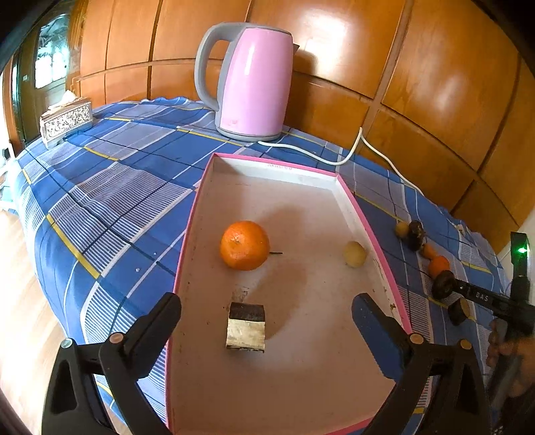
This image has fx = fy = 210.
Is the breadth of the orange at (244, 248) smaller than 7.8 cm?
Yes.
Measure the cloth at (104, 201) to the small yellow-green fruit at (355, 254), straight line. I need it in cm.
30.1 cm.
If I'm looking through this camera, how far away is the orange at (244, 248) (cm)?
15.7 cm.
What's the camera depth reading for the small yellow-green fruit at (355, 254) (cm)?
19.6 cm.
